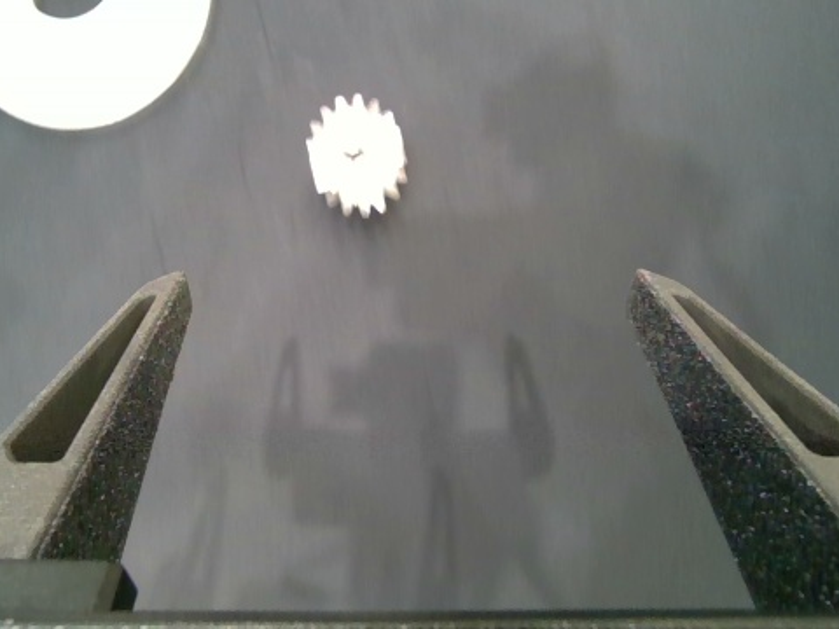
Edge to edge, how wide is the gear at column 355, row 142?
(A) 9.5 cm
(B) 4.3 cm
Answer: B
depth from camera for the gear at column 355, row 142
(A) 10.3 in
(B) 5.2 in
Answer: A
